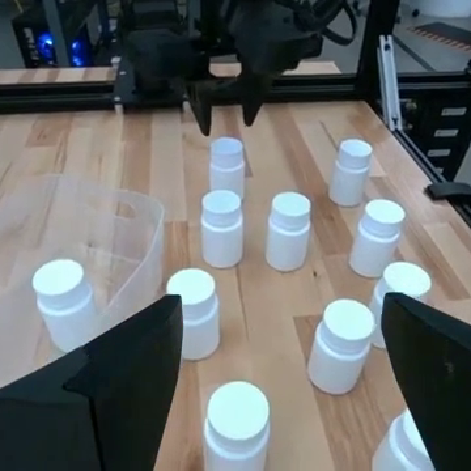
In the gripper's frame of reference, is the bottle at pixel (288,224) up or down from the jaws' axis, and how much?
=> down: 0.064 m
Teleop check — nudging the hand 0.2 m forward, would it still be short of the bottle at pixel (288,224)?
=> yes
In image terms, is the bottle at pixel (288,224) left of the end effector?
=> no
